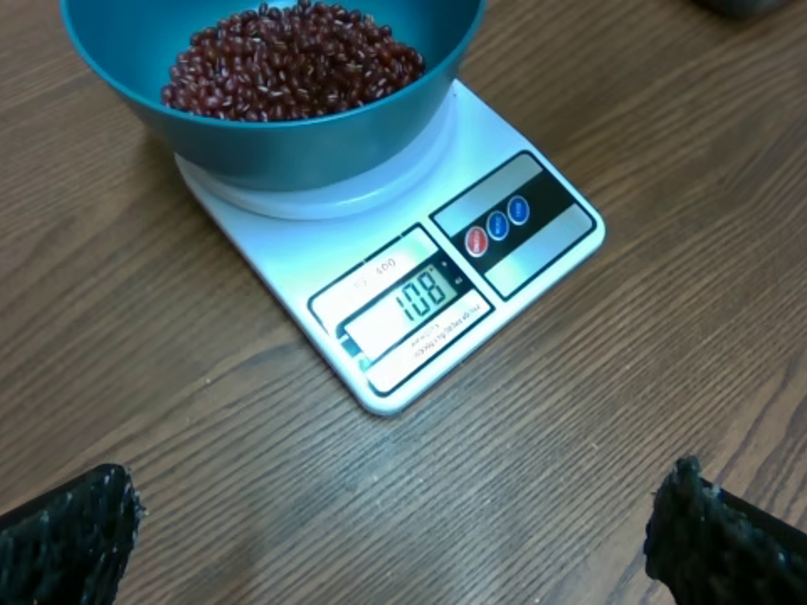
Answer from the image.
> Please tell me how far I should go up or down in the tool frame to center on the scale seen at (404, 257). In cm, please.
down by 2.0 centimetres
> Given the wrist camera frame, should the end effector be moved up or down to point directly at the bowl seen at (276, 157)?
up
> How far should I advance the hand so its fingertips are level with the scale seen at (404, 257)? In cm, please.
16.7 centimetres
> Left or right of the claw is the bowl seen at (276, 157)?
left
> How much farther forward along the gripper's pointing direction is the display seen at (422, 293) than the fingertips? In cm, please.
15.6 centimetres
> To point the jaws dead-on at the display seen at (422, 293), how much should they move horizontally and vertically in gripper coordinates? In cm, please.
right by 0.9 centimetres / down by 3.3 centimetres
